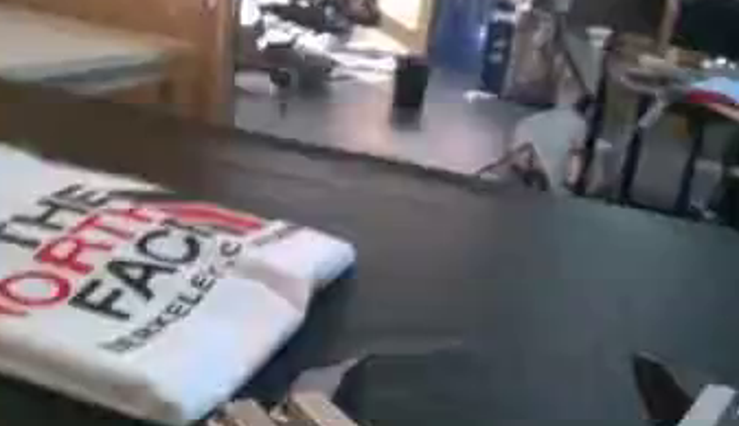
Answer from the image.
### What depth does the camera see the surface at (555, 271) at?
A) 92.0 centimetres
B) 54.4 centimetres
B

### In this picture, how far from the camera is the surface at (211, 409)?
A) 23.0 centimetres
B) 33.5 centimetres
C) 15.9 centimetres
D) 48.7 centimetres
B

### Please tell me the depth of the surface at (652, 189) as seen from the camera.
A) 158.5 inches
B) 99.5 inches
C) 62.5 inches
A

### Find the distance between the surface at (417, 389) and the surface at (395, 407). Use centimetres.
1.9 centimetres

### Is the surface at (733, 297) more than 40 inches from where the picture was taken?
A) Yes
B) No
B

